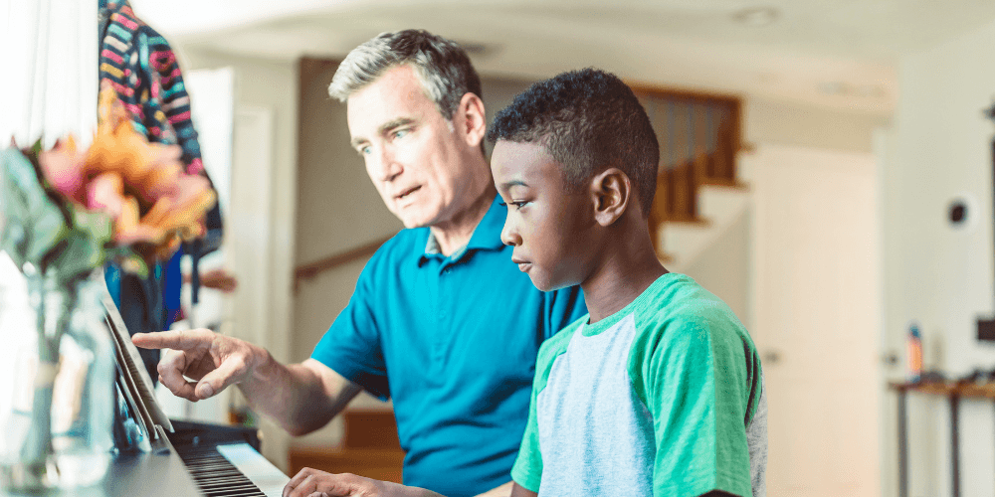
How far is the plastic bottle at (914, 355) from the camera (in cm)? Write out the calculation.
Edges: (915, 322), (914, 382)
True size ≈ 28.0 cm
Apparent size = √((915 − 914)² + (382 − 322)²) = 60 px
Focal length ≈ 760 px
Depth = focal length × true size ÷ apparent size = 760 × 28.0 ÷ 60 = 354.7 cm
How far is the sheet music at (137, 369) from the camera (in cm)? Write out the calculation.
Edges: (102, 301), (163, 438)
True size ≈ 19.4 cm
Apparent size = √((163 − 102)² + (438 − 301)²) = 150 px
Depth = focal length × true size ÷ apparent size = 760 × 19.4 ÷ 150 = 98.3 cm
